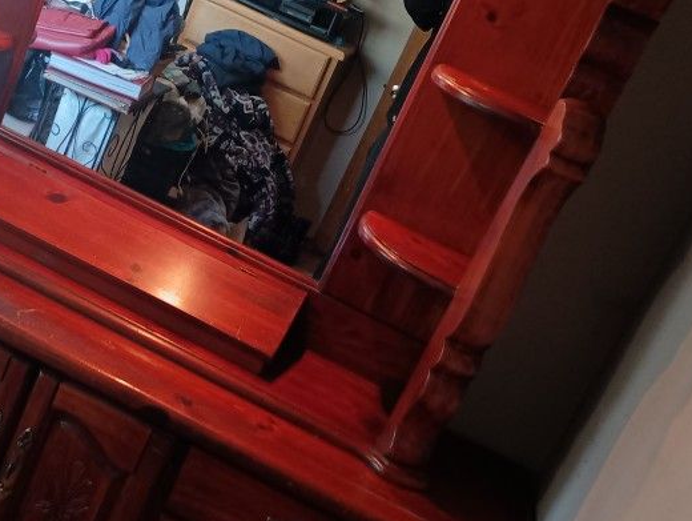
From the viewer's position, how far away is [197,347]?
5.50 feet

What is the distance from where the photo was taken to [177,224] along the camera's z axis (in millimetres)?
1815

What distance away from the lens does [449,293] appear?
1645 mm

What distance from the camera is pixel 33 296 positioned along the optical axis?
1.60 metres

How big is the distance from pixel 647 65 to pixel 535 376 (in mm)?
554

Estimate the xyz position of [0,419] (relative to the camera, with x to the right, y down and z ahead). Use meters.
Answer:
(-0.52, 0.24, 1.56)

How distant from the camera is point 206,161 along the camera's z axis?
1.81 meters

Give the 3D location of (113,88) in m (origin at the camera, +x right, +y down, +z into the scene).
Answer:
(-0.40, -0.30, 1.79)

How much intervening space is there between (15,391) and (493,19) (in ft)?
3.07

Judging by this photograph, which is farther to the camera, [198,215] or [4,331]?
[198,215]

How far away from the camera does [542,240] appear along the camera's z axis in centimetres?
150

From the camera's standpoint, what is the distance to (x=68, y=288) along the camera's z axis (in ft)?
5.39

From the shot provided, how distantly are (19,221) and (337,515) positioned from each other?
27.0 inches

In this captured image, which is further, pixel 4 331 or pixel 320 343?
pixel 320 343

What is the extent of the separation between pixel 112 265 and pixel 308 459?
0.44 m

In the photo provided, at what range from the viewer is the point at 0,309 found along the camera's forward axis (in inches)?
59.9

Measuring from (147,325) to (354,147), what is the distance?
459mm

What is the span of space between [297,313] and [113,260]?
322mm

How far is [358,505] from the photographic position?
1524 mm

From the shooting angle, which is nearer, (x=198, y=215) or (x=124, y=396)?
(x=124, y=396)

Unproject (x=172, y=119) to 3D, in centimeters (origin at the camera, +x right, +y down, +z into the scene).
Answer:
(-30, -24, 179)
